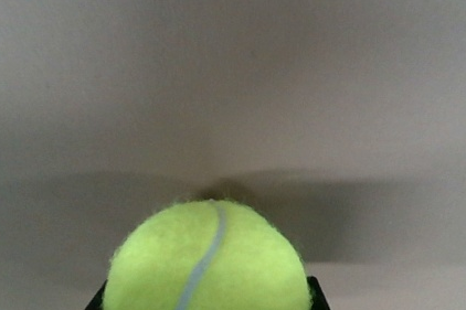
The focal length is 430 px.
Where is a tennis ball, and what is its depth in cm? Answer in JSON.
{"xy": [207, 298], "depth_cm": 11.5}
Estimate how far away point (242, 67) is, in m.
0.13
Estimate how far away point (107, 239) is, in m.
0.17
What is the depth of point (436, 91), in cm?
12.4
